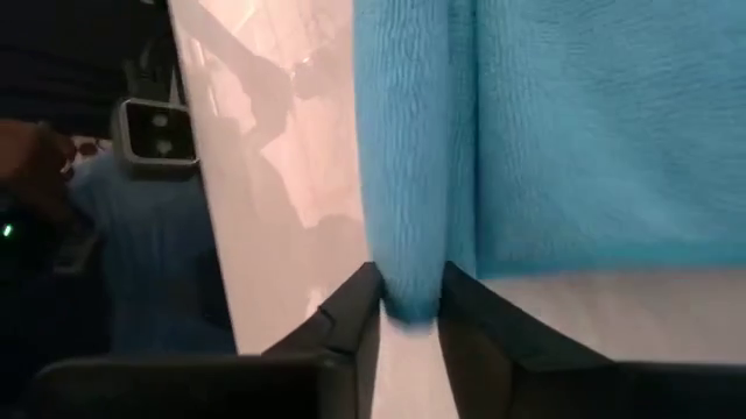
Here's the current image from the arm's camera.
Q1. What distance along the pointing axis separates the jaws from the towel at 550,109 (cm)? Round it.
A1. 2cm

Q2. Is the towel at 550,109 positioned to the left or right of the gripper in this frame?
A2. right

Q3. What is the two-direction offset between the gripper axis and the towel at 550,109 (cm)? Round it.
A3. 4cm right / 4cm up

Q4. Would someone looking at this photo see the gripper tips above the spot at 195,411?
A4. yes

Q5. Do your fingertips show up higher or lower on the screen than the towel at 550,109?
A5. lower

